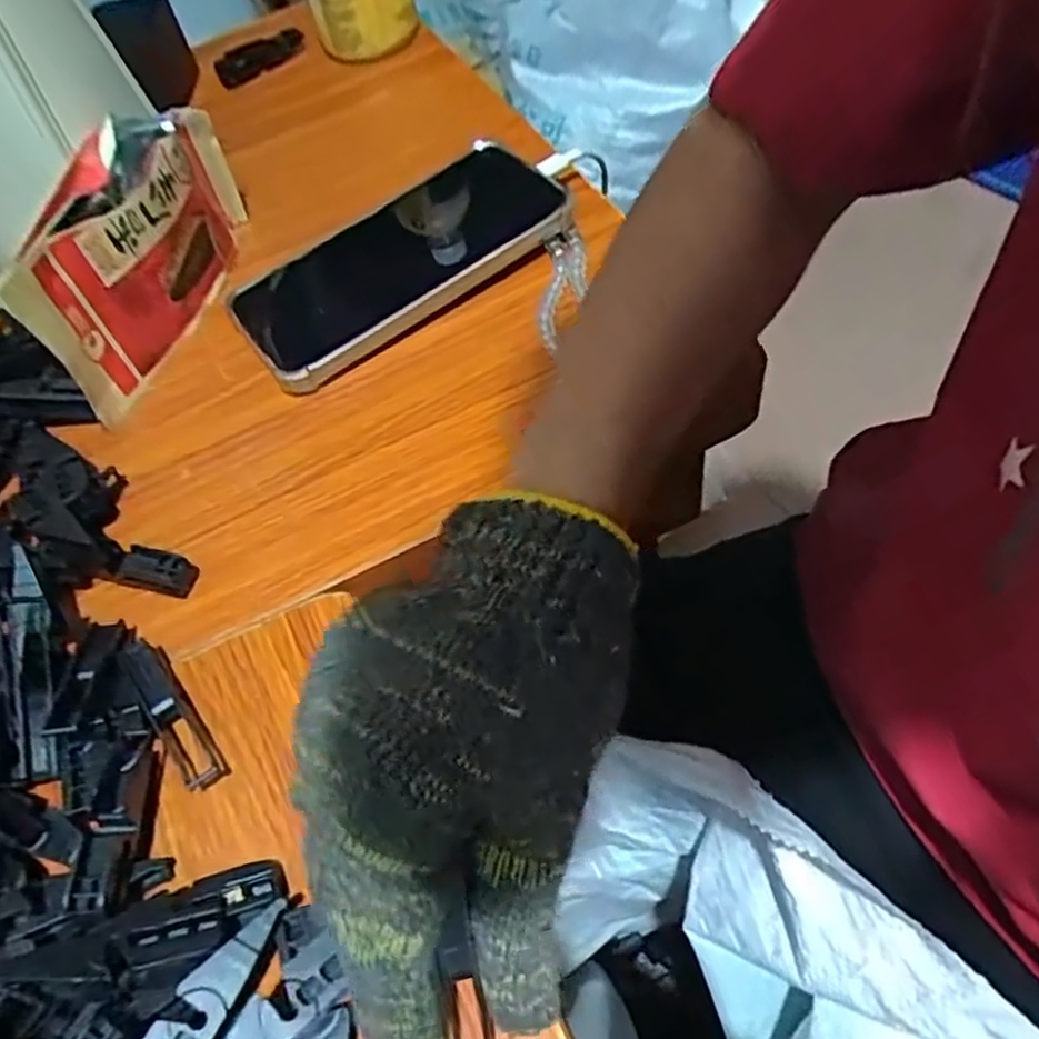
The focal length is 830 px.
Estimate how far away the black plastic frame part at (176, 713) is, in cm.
30.3
